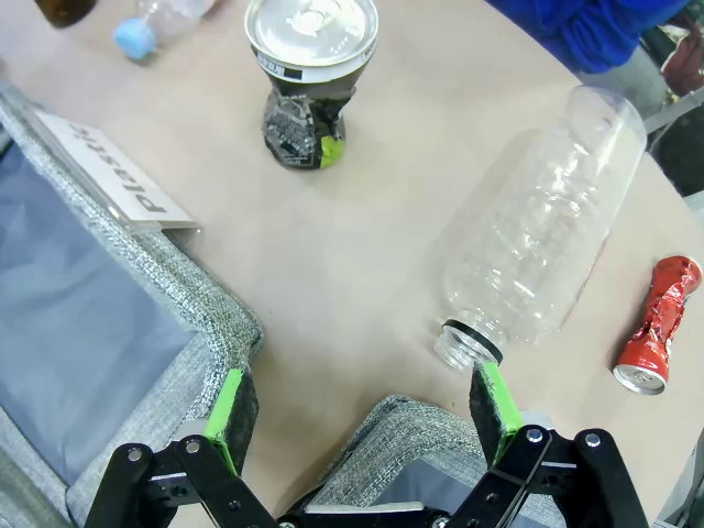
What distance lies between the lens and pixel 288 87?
0.156m

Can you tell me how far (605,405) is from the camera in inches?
11.04

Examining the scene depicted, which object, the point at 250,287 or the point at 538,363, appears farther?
the point at 538,363

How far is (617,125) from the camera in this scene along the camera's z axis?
0.224 meters

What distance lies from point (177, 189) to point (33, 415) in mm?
196

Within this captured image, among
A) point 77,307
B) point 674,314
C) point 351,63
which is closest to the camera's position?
point 351,63

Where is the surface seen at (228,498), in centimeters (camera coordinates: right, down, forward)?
(-2.7, 4.9, 7.4)

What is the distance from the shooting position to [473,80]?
0.971 ft

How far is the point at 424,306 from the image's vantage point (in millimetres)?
265

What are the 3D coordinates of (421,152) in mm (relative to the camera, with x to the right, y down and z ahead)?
(50, -87, 279)

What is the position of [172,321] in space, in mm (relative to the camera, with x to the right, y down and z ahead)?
(-113, 31, 233)

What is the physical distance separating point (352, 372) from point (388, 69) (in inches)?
8.93

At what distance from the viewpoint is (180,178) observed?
0.251 meters

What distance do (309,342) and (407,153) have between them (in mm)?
149

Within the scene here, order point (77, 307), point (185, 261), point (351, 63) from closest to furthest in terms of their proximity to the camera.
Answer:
point (351, 63) < point (185, 261) < point (77, 307)

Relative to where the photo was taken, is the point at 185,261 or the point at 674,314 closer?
the point at 185,261

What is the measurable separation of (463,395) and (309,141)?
0.641ft

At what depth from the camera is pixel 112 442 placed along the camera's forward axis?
0.692 ft

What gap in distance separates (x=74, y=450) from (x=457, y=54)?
425 mm

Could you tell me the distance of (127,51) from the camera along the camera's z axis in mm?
231

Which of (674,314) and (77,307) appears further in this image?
(674,314)

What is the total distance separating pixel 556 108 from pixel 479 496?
13.51 inches

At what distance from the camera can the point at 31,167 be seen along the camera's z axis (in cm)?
22.2
